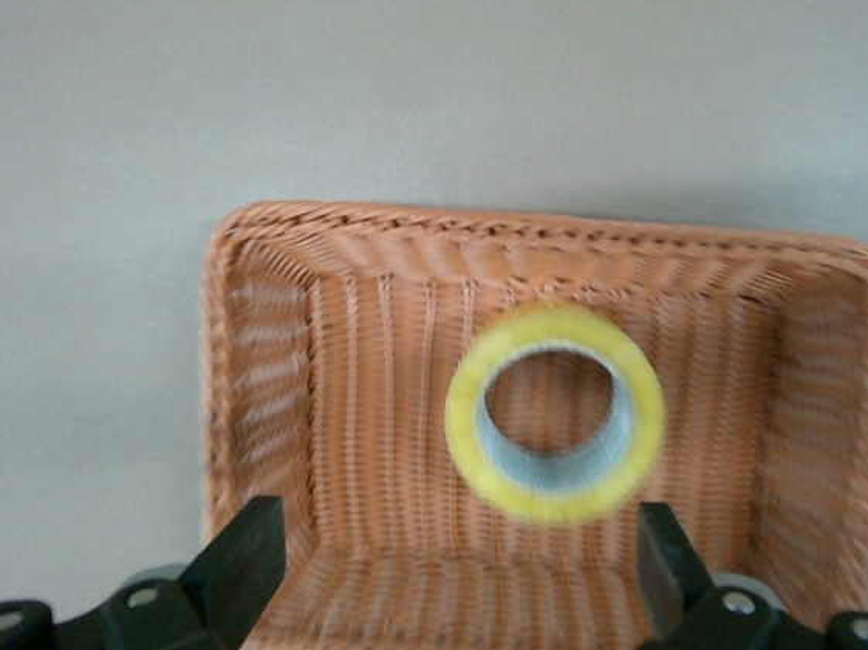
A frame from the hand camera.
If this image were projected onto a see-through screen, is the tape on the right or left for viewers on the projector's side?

Right

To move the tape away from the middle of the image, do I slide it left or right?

Right

